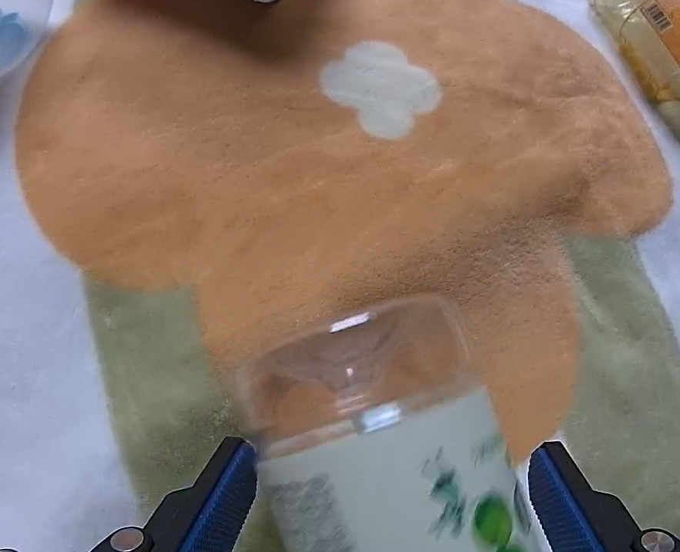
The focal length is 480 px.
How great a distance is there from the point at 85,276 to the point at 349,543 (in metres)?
0.110

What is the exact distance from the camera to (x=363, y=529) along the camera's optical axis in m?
0.089

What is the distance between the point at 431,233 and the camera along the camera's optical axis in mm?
159

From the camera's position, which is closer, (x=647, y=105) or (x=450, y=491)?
(x=450, y=491)

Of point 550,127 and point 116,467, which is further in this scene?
point 550,127

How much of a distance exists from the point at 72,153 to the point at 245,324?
9.0cm

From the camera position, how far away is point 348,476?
0.092m

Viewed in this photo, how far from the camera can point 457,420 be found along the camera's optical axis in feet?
0.308

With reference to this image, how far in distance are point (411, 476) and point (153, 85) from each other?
15.8 centimetres

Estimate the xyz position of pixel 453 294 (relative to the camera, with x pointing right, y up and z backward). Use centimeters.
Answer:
(3.8, -0.6, -15.6)

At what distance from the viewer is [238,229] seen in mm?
149

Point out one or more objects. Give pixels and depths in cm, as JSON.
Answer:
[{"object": "blurred cup", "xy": [418, 548], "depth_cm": 8.5}]

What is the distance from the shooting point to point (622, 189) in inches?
7.14

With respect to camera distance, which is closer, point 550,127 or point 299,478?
point 299,478

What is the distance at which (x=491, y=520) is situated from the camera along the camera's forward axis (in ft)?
0.289

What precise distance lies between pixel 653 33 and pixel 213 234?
231mm

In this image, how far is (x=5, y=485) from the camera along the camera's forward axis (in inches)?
4.36

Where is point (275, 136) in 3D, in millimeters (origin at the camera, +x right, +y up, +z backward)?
(-23, 49, -161)
